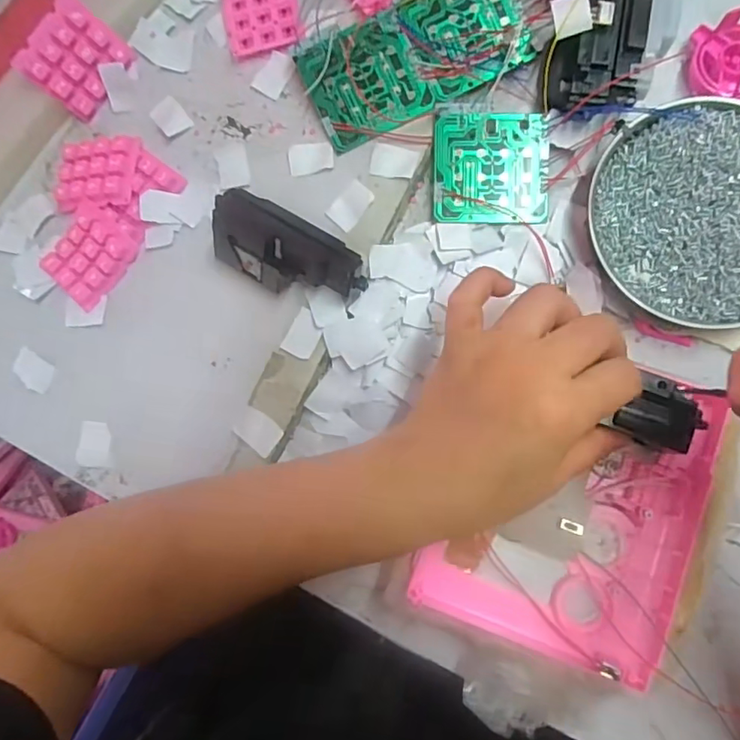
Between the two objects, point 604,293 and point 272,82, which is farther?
point 272,82

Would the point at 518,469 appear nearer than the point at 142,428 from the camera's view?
Yes

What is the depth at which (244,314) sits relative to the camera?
0.362 m

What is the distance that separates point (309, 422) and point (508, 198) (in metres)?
0.193

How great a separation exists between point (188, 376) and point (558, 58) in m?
0.306

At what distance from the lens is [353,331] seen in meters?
0.347

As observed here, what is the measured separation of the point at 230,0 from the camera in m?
0.377

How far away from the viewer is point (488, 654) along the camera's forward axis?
0.305 m

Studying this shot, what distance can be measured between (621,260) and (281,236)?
0.678 feet

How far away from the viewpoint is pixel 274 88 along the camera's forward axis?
0.372m

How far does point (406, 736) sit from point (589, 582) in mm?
177

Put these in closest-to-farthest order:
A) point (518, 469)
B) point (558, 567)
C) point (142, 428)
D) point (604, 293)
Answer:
point (518, 469), point (558, 567), point (604, 293), point (142, 428)

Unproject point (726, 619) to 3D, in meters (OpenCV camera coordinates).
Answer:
(0.212, 0.148, 0.317)

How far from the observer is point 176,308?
37.3 cm

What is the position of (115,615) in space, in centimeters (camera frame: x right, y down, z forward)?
(-11.8, 11.4, 26.4)

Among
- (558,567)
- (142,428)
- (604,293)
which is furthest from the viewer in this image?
(142,428)

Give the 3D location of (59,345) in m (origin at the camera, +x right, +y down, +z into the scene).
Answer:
(-0.207, -0.017, 0.381)

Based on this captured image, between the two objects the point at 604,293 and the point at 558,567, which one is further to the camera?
the point at 604,293

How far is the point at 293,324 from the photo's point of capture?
0.354m

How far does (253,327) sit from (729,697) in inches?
14.31

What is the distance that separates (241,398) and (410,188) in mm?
173

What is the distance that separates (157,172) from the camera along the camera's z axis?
0.373 m

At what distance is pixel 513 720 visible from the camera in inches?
11.74
